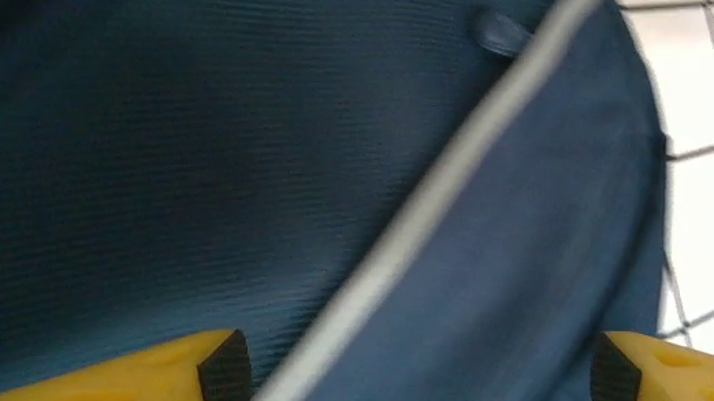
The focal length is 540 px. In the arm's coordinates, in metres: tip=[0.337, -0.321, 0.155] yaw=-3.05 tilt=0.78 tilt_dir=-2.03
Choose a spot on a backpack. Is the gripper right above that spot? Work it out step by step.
Backpack: pixel (250, 103)
Spot straight below the gripper: (311, 321)
Offset right in the picture ≈ -0.021 m
Offset up in the picture ≈ 0.058 m
Picture right, in the arm's axes = (cos(yaw), sin(yaw)) = (cos(-3.05), sin(-3.05)) = (-0.996, -0.091)
Picture up, in the arm's axes = (-sin(yaw), cos(yaw)) = (0.091, -0.996)
Move = offset right × picture right + offset up × picture up = -0.021 × (-0.996, -0.091) + 0.058 × (0.091, -0.996) = (0.026, -0.056) m
Target = tip + move = (0.337, -0.321) + (0.026, -0.056) = (0.363, -0.377) m
Distance to move = √(0.026² + (-0.056)²) = 0.062 m
Lined up (within 0.02 m)? 0.062 ≥ 0.02, so no
